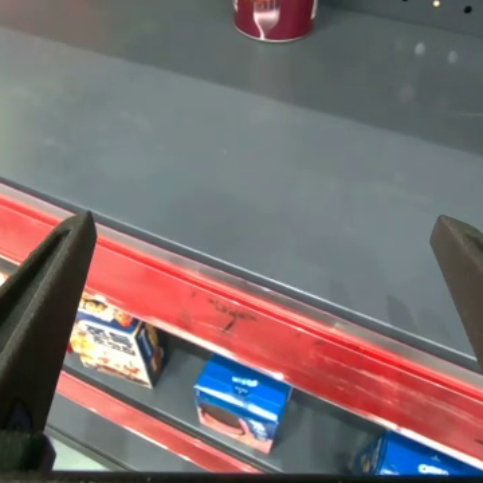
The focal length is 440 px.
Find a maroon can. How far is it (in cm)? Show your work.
Pixel: (274, 20)
Opposite edges: (235, 20), (313, 20)
Size in the image = 313 - 235 = 78 px
Physical size: about 7.4 cm
Distance = focal length * physical size / size in the image = 440 * 7.4 / 78 = 41.7 cm
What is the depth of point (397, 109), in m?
0.332
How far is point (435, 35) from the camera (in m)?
0.394
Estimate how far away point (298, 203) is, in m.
0.274
